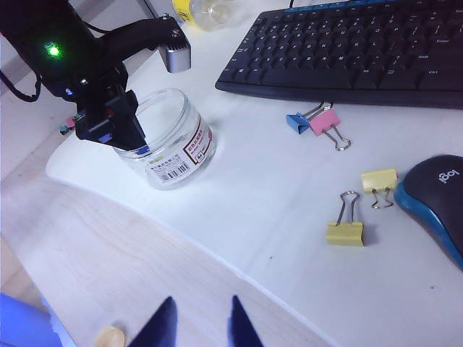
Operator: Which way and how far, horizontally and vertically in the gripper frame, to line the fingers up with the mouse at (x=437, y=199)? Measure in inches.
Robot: 5.1 in to the right; 1.5 in down.
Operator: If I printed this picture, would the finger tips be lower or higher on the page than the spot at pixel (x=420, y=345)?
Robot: Higher.
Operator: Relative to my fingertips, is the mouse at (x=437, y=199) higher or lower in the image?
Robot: Higher.
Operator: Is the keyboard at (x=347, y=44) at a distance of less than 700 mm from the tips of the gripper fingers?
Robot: Yes.
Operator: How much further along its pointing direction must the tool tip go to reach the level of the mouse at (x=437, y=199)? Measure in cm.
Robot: 10.4 cm.
